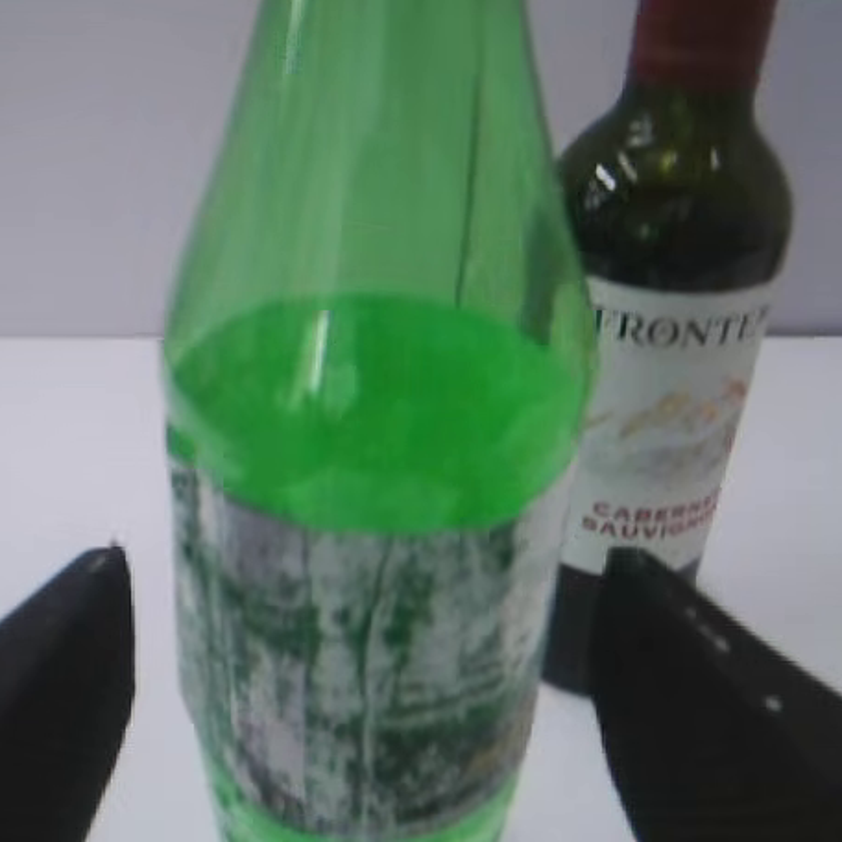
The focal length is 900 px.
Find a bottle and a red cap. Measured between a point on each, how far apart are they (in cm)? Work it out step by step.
Bottle: pixel (680, 209), depth ~ 20.4 cm
Red cap: pixel (704, 15), depth ~ 19.8 cm
Gap across the image ~ 4.1 cm
Depth gap = 20.4 - 19.8 = 0.6 cm
Distance = sqrt(gap across the image**2 + depth gap**2) = sqrt(4.1**2 + 0.6**2) = 4.1 cm
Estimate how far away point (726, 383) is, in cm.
22.6
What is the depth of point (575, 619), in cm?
27.0
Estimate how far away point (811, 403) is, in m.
0.438
